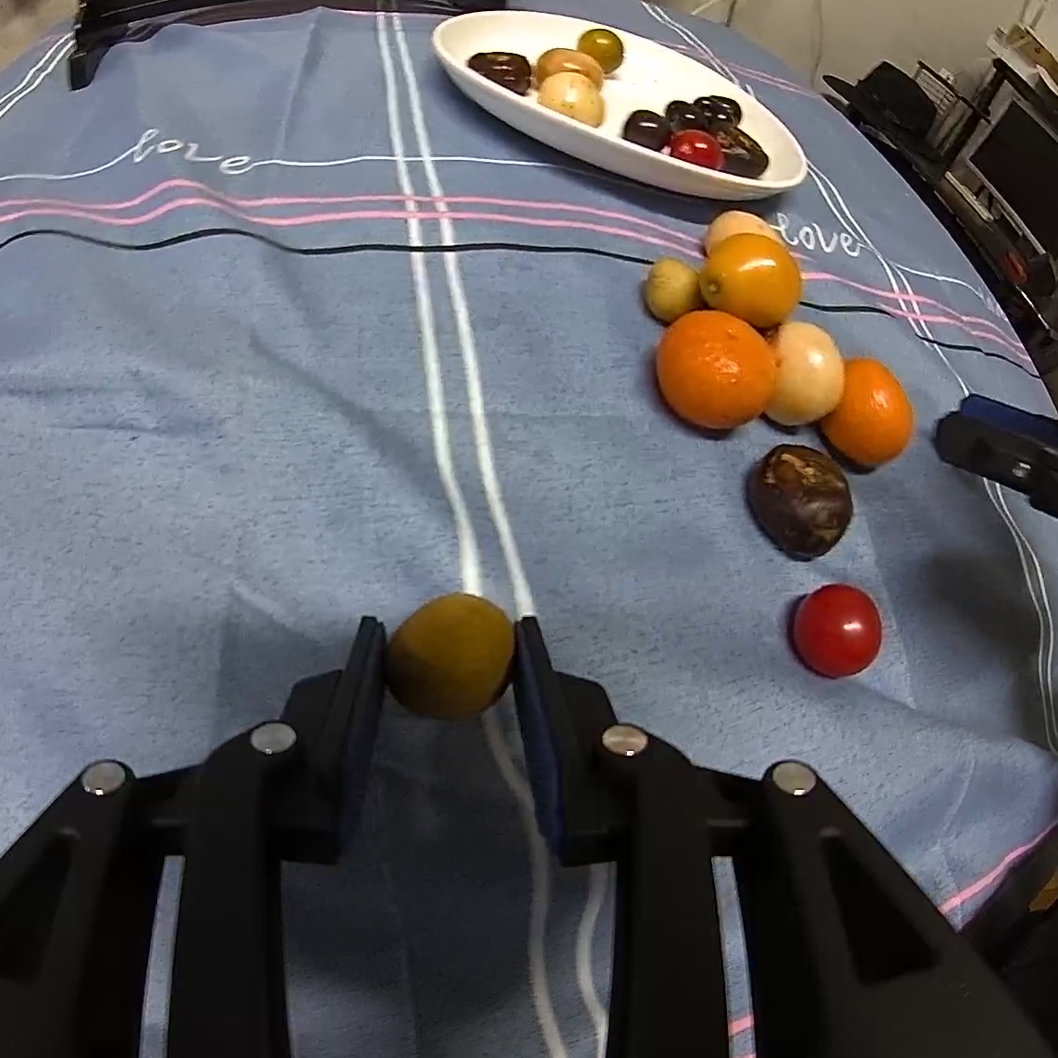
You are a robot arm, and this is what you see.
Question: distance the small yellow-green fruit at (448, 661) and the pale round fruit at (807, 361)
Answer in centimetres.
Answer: 17.2 cm

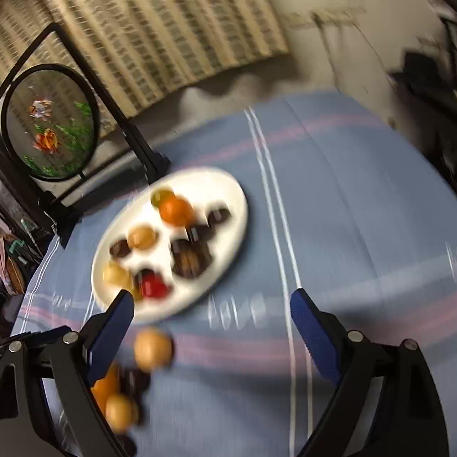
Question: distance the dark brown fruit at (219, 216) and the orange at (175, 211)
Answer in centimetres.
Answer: 6.3 cm

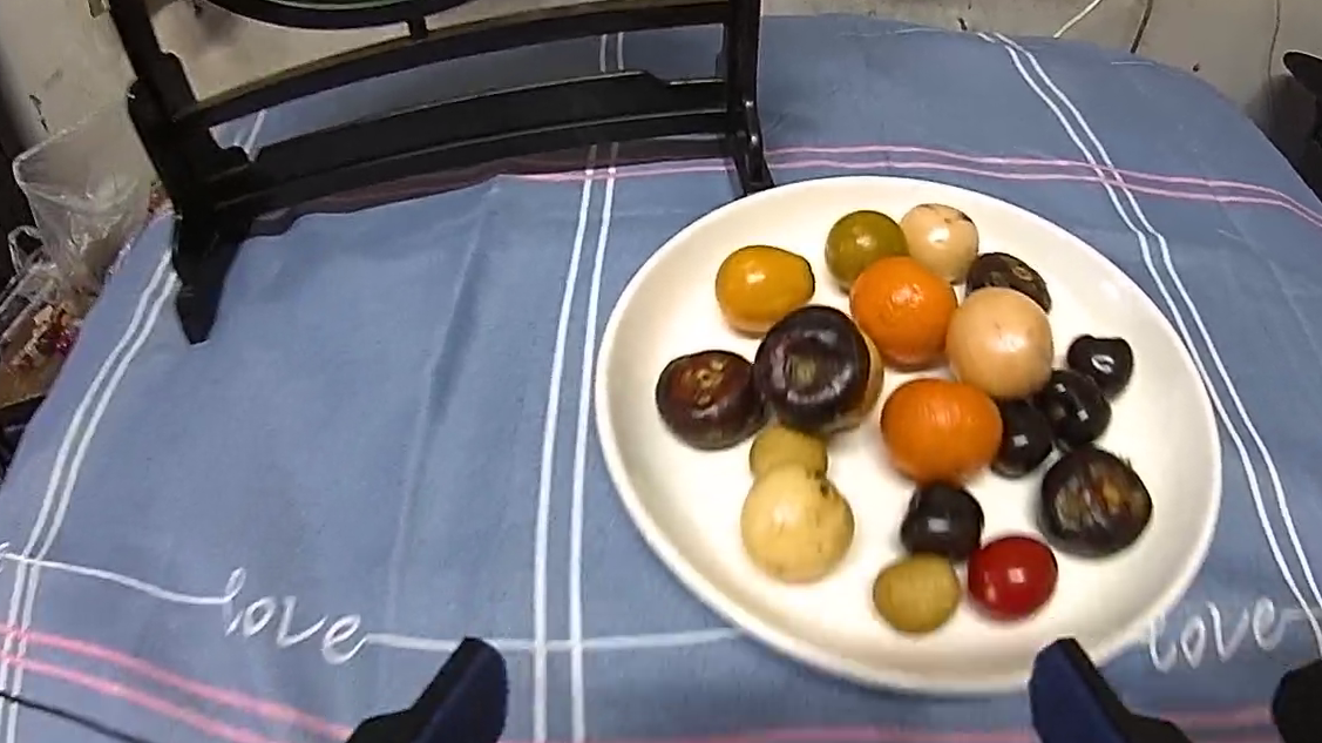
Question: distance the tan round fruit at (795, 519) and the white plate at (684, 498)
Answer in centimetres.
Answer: 5.2 cm

